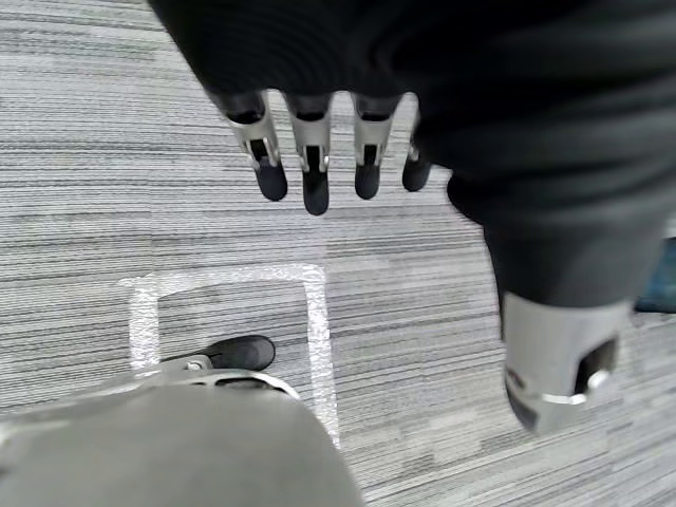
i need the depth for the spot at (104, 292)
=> 480 millimetres
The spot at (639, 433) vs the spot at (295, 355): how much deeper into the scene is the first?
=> 256 millimetres
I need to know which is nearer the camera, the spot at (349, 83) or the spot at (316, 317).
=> the spot at (349, 83)
